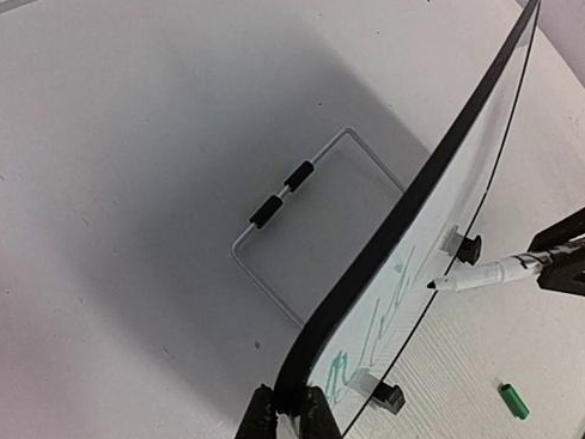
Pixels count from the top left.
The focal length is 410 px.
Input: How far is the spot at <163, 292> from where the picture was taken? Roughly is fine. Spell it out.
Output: two hundred sixty-four millimetres
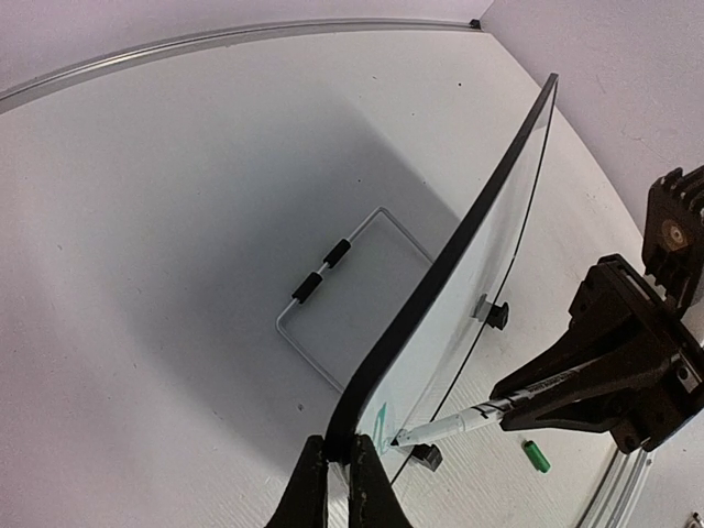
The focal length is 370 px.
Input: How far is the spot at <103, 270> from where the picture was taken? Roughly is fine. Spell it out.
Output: two hundred forty-four millimetres
